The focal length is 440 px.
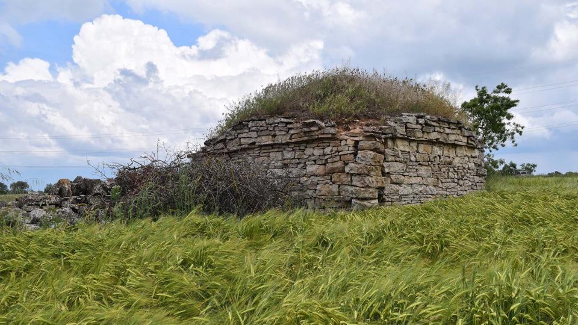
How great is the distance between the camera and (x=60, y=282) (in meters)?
4.52

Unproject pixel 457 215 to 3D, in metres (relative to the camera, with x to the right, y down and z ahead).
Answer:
(3.03, 0.95, 7.89)

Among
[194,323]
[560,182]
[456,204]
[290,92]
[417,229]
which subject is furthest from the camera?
[560,182]

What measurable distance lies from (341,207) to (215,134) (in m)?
5.07

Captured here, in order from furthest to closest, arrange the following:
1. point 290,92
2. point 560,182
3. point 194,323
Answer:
point 560,182
point 290,92
point 194,323

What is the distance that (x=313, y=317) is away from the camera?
3406 millimetres

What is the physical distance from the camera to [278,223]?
664cm

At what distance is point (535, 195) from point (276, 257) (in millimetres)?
7054

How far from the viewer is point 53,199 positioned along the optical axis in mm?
9047

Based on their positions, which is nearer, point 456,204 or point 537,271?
point 537,271

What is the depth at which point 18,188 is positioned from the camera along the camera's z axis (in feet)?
29.7

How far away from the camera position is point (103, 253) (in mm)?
5160

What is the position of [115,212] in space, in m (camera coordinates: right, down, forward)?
(-3.16, 0.91, 7.98)

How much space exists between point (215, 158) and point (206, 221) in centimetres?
389

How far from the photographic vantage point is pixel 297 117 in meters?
10.9

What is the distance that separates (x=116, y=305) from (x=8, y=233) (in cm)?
360

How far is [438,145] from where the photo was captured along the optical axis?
1190 cm

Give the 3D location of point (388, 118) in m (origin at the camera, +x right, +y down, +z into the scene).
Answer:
(2.41, -1.06, 10.70)

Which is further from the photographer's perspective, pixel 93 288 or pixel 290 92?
pixel 290 92

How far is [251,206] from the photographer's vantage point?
8719 mm

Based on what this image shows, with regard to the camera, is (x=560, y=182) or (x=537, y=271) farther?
(x=560, y=182)

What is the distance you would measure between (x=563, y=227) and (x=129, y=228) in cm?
656

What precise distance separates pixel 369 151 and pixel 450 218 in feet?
9.23
